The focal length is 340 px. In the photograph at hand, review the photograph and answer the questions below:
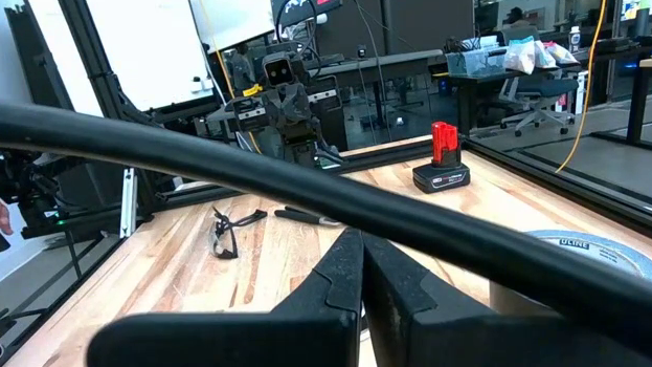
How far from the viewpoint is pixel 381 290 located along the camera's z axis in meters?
0.076

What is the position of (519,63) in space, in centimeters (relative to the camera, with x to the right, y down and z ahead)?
(118.5, -73.3, 203.6)

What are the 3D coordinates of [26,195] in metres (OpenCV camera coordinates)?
(-0.650, 0.026, 0.730)

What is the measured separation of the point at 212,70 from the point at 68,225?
2.742m

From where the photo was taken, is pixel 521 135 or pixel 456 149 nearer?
pixel 456 149

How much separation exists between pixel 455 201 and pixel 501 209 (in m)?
0.070

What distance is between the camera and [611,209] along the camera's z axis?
407 millimetres

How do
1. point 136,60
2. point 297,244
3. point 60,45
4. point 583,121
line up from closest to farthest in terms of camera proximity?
point 297,244
point 60,45
point 136,60
point 583,121

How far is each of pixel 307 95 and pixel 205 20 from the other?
3151mm

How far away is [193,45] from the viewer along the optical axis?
3052mm

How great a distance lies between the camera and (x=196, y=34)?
3.063 metres

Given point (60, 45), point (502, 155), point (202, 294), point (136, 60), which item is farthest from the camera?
point (136, 60)

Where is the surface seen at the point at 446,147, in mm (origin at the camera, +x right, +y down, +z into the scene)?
(209, -63, 582)

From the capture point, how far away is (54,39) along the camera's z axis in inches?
86.25

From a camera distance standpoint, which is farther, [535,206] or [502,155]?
[502,155]

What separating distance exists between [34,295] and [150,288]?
235.3 cm

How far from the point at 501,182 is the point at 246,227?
44.5cm

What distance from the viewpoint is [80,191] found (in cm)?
247.8

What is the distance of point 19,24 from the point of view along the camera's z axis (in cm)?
220.5

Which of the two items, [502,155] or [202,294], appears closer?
[202,294]

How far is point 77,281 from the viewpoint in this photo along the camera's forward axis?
0.520 m

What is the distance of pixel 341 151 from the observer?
3.782 feet

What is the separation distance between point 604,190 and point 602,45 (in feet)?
7.771
